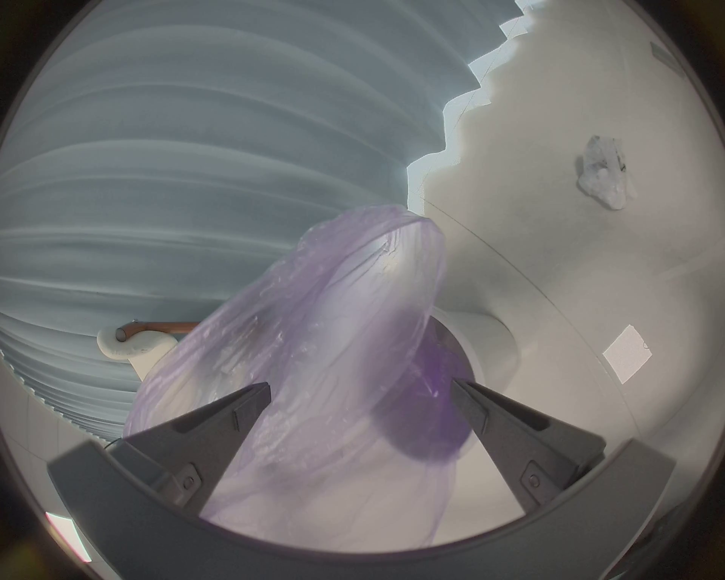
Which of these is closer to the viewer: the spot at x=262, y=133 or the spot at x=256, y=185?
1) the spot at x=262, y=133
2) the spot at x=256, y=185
1
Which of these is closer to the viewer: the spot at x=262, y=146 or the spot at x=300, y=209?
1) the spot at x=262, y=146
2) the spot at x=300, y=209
1
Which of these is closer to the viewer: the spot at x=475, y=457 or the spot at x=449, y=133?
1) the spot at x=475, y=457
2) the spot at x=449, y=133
1
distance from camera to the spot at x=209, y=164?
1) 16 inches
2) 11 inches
2
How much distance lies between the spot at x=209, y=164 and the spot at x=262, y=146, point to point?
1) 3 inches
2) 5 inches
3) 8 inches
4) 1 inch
2
